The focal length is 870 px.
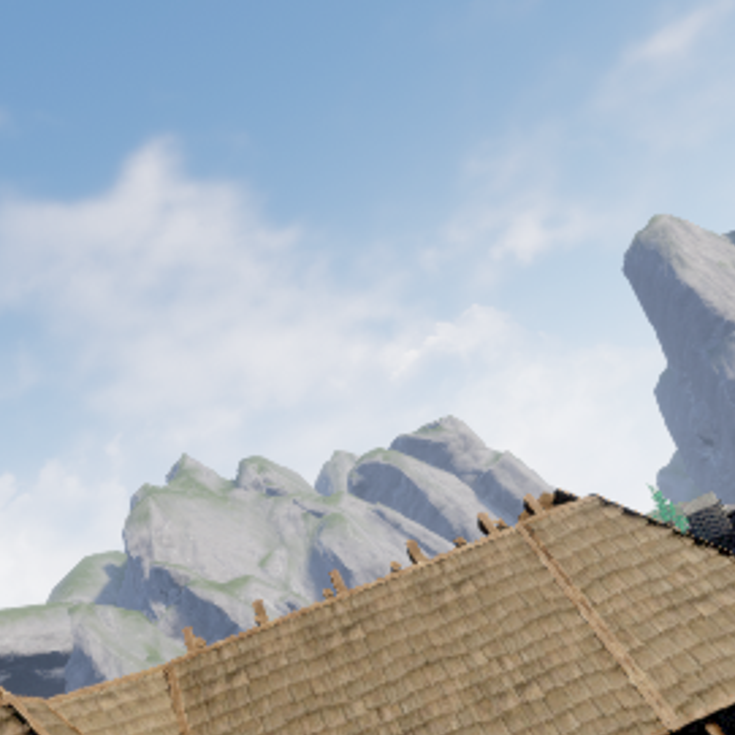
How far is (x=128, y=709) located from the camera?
1181 centimetres

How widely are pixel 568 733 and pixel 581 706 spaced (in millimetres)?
437

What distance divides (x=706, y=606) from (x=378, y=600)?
4.64 m

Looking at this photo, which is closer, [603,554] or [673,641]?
[673,641]

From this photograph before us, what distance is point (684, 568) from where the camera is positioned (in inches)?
516

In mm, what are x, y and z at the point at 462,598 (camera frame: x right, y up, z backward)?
(1370, -3524, -13154)

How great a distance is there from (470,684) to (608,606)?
2356mm

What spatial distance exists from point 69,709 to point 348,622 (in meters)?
4.11

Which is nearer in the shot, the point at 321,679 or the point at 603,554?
the point at 321,679

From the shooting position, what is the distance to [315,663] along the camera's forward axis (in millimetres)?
12542

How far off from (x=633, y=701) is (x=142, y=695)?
6660mm

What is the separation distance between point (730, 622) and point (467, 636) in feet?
11.7

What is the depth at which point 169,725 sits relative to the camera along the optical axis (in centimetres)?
1193

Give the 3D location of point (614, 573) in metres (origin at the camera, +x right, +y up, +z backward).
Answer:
(3.61, -3.13, -13.19)

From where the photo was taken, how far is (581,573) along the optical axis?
13229 mm

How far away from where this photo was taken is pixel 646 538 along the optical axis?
1361cm

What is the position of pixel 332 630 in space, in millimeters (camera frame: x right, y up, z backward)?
(-572, -3990, -12941)

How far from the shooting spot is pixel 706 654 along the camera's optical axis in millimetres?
11950

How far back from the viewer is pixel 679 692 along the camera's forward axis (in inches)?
456

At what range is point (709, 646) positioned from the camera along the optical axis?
12.1m
